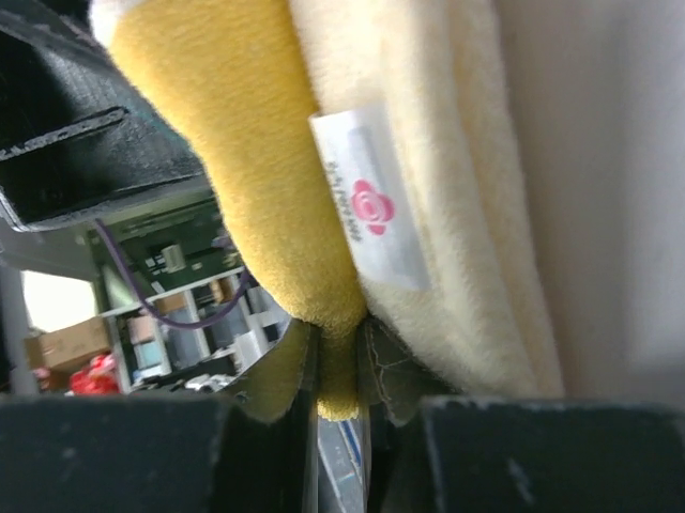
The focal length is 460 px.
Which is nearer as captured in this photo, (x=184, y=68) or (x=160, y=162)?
(x=184, y=68)

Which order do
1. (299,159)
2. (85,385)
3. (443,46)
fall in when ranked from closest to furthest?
(443,46), (299,159), (85,385)

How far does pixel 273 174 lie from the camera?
104mm

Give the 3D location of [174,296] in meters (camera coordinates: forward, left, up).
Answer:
(3.681, 1.332, -0.319)

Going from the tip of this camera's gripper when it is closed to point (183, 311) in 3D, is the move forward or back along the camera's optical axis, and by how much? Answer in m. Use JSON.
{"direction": "forward", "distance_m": 3.485}

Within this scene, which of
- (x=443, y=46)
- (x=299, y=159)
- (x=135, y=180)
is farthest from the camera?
(x=135, y=180)

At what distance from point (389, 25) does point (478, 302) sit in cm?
5.1

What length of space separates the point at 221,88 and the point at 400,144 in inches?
1.56

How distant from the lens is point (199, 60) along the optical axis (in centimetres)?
9.2

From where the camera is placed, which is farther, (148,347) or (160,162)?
(148,347)

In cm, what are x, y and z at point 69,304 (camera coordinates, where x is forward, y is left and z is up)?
(363.8, 215.6, -37.5)

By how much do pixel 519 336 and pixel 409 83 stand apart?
5.0 cm

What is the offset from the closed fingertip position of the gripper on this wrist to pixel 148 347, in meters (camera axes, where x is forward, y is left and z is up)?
(3.314, 1.455, -0.669)

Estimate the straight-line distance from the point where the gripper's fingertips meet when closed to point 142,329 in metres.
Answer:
3.733

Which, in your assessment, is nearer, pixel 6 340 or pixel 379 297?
pixel 379 297

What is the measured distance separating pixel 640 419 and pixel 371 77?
7.0 cm

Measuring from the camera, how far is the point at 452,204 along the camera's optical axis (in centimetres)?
8.2

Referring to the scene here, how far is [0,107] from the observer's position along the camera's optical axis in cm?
13.0

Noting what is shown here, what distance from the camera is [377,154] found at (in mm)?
89

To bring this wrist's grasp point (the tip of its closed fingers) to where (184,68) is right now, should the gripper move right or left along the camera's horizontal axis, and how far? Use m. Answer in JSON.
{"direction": "left", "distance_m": 0.031}

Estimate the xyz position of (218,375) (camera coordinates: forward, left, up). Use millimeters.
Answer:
(1106, 296, -286)

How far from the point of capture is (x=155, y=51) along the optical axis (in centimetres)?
9.0

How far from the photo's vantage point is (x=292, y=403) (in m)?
0.071

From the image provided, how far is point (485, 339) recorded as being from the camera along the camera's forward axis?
0.086 metres

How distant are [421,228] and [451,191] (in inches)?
0.41

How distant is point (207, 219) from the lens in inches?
167.97
